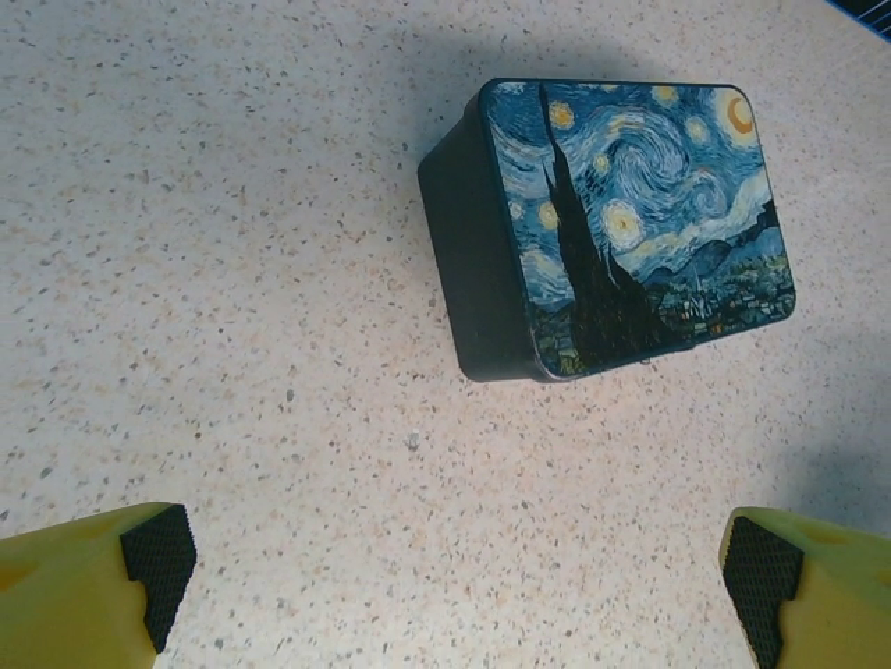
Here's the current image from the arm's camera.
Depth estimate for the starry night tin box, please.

231 millimetres.

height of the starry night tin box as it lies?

I'd say 76 millimetres.

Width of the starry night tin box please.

About 126 millimetres across.

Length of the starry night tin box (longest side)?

I'd guess 183 millimetres.

